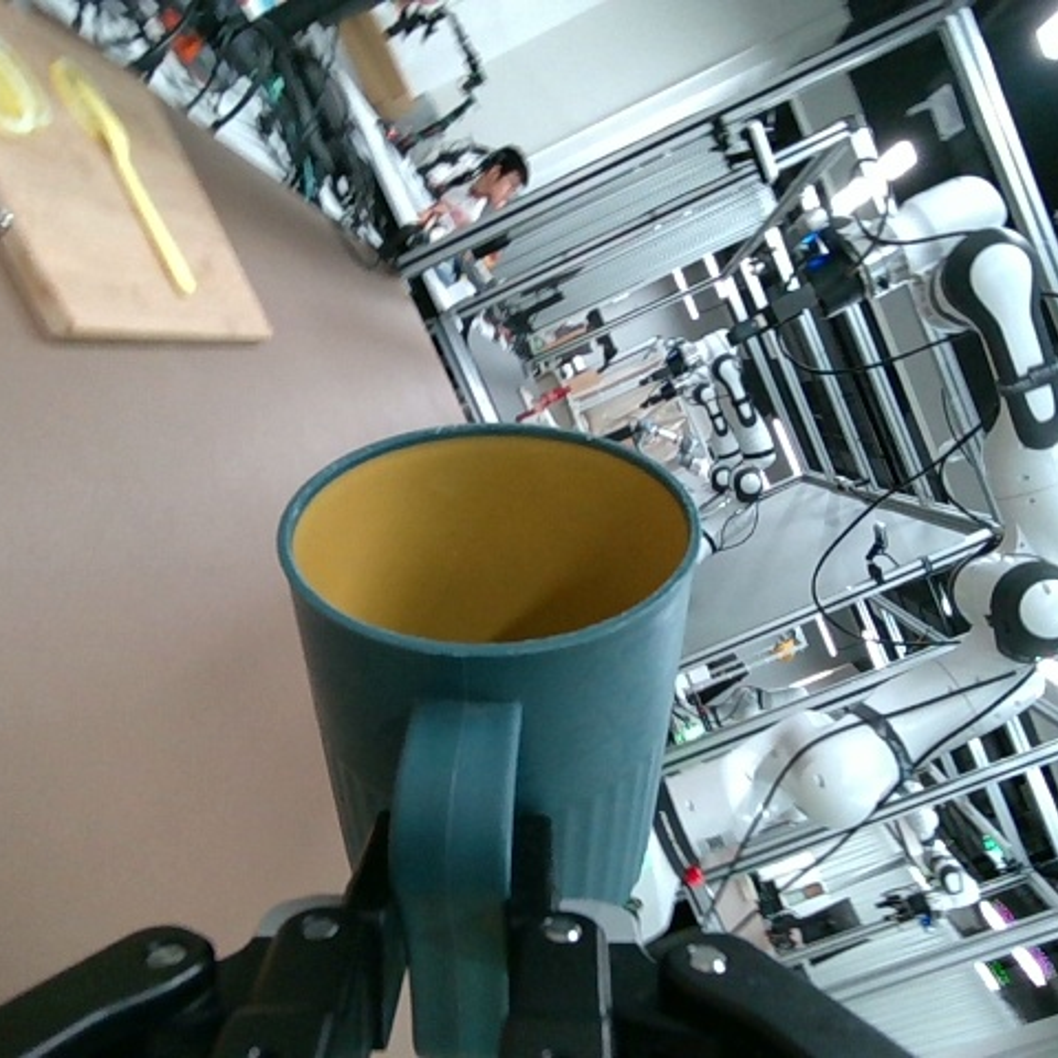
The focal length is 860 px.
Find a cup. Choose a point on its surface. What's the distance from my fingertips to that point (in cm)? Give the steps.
Where the fingertips would meet: at (460, 861), depth ≈ 16.4 cm
Cup: at (490, 578), depth ≈ 21.1 cm
Forward = object depth - fingertip depth = 21.1 - 16.4 = 4.7 cm
Right of the fingertips ≈ 0.5 cm
Down from the fingertips ≈ -5.2 cm
Straight-line distance = sqrt(forward^2 + right^2 + down^2) = sqrt(4.7^2 + 0.5^2 + (-5.2)^2) = 7.0 cm
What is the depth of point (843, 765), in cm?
109.9
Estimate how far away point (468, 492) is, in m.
0.200
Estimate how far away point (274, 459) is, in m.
0.715
